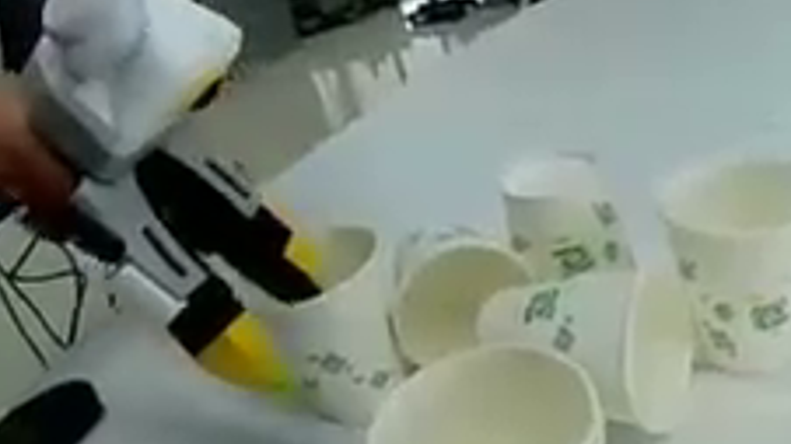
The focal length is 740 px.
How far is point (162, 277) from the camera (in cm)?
28.6
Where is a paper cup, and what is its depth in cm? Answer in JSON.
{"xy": [565, 225], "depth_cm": 36.1}
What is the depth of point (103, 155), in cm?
25.7
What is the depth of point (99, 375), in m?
0.495
